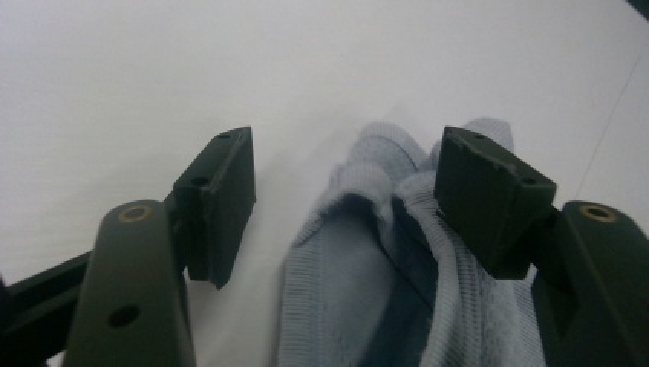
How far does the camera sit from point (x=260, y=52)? Roughly 14.8 cm
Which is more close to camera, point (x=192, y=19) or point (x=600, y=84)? Point (x=192, y=19)
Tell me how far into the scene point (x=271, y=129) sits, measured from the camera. Roughly 13.6 cm
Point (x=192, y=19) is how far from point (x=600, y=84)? Roughly 26.0 cm
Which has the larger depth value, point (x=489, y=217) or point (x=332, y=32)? Point (x=332, y=32)
